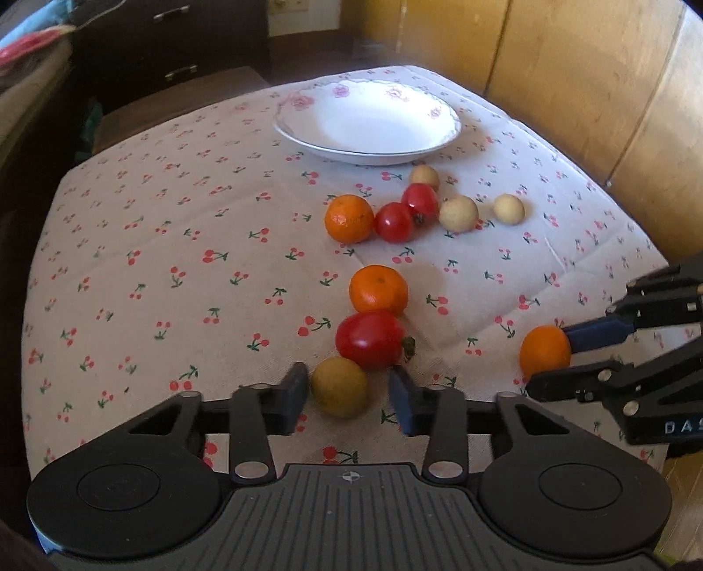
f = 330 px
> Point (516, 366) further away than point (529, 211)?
No.
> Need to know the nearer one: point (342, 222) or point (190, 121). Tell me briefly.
The nearer to the camera, of point (342, 222) and point (190, 121), is point (342, 222).
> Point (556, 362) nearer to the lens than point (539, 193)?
Yes.
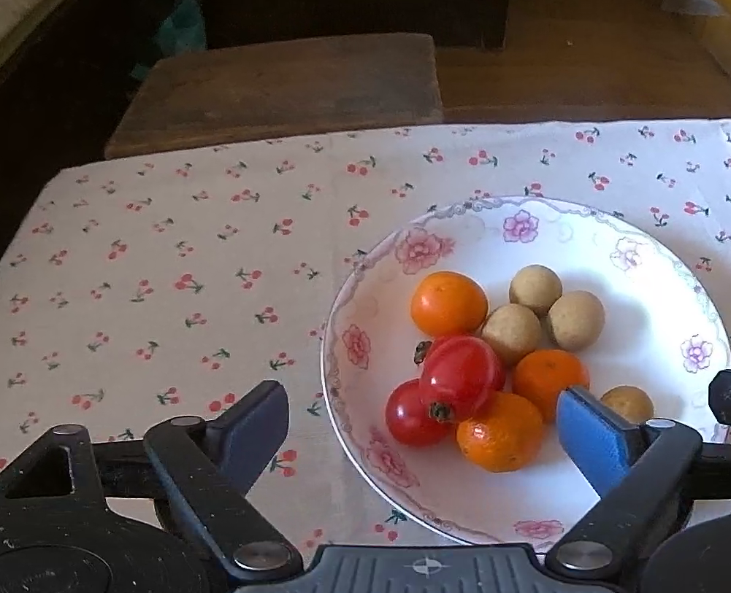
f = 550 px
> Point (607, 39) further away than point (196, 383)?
Yes.
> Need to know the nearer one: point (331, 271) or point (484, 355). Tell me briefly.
The nearer to the camera, of point (331, 271) and point (484, 355), is point (484, 355).
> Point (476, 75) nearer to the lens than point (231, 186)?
No.
